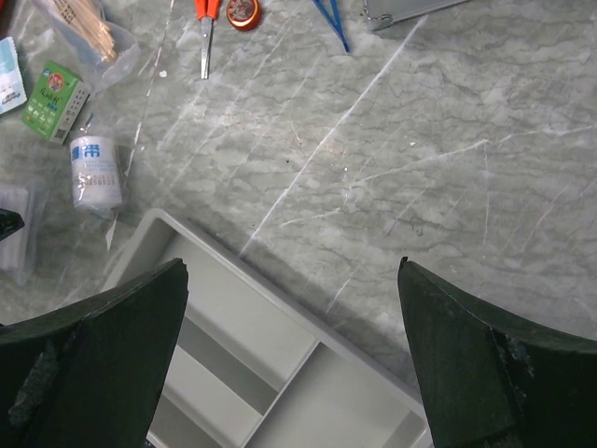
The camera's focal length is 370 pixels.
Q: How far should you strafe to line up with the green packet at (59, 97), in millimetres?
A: Left by 197 mm.
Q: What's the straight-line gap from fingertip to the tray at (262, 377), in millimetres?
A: Approx. 161 mm.
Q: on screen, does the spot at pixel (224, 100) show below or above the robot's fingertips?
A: Above.
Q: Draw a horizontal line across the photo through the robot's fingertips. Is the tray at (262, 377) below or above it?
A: Below.
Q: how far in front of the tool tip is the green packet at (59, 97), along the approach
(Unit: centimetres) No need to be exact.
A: Approx. 18 cm.
